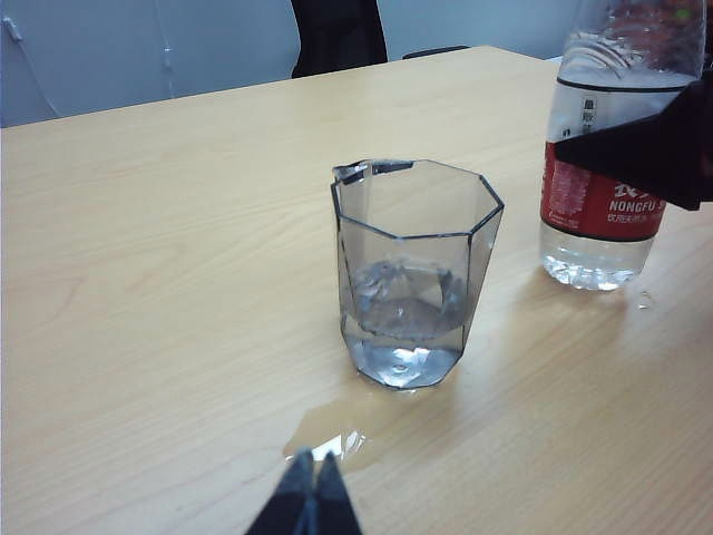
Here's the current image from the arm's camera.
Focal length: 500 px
Operator: With the gripper opened to 50 millimetres, will the mug at pixel (412, 280) fit between the fingers?
a. Yes
b. No
Robot: b. No
Operator: What distance is the bottle at pixel (578, 202) from the camera at?
a. 1173 millimetres
b. 299 millimetres
c. 151 millimetres
d. 592 millimetres
Robot: b. 299 millimetres
Operator: Which has the larger distance to the camera, the mug at pixel (412, 280) or the table at pixel (168, 246)?
a. the mug
b. the table
Robot: b. the table
Operator: Checking: how far is the small puddle at pixel (335, 424) from my camera right now?
a. 255 millimetres
b. 399 millimetres
c. 163 millimetres
d. 623 millimetres
Robot: a. 255 millimetres
